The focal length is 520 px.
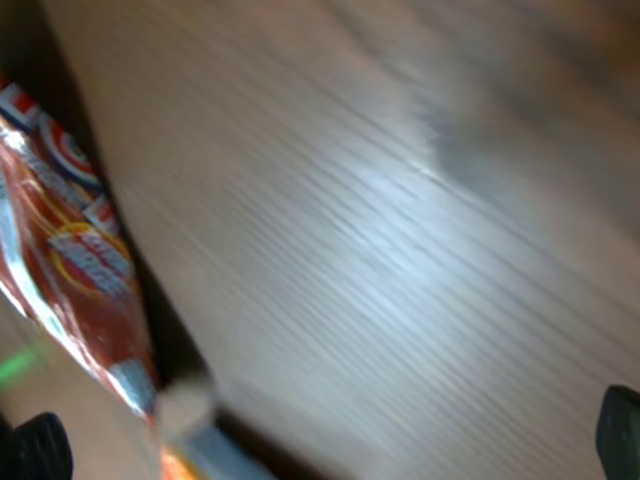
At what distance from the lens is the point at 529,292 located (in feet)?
0.425

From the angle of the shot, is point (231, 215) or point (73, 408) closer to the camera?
point (231, 215)

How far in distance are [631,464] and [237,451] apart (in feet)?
0.556

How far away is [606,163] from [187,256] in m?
0.142

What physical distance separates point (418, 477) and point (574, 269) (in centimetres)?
9.5

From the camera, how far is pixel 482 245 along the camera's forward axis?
0.432ft

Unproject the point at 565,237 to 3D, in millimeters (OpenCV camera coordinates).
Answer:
(56, -1, 120)

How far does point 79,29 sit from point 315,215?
0.351 feet

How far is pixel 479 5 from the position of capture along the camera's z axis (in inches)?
4.38

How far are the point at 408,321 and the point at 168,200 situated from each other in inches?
3.81

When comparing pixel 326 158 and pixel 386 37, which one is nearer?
pixel 386 37

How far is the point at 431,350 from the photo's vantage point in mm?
153

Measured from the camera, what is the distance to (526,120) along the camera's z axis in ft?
0.377

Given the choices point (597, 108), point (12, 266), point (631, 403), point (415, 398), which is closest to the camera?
point (631, 403)

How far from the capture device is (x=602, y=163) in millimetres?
110

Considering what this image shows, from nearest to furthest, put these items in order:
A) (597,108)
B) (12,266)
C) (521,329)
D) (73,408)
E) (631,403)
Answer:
1. (631,403)
2. (597,108)
3. (521,329)
4. (12,266)
5. (73,408)

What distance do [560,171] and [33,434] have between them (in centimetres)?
11.3

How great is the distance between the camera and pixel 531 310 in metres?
0.131

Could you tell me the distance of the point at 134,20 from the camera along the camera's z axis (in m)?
0.166

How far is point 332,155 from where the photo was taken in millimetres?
145

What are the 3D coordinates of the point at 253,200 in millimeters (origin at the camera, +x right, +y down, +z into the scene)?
(-21, -12, 167)

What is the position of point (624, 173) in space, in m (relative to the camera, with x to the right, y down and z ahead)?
(0.063, -0.014, 0.108)

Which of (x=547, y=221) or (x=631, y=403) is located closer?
(x=631, y=403)
